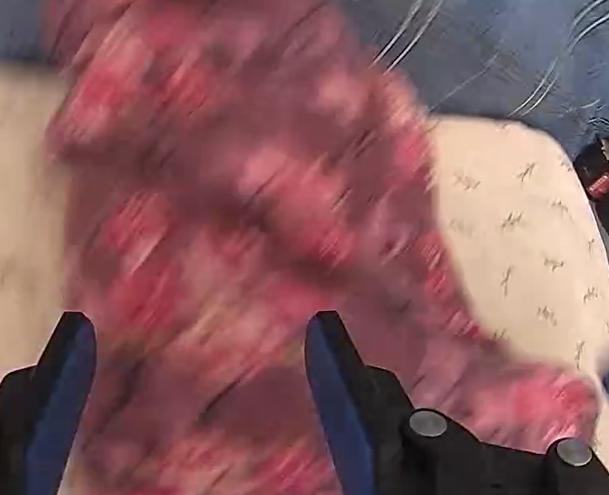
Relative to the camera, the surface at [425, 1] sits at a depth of 27.7 cm.
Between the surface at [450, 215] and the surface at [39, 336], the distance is 28.6 cm.
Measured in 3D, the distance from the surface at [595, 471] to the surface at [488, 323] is 30.1 cm.
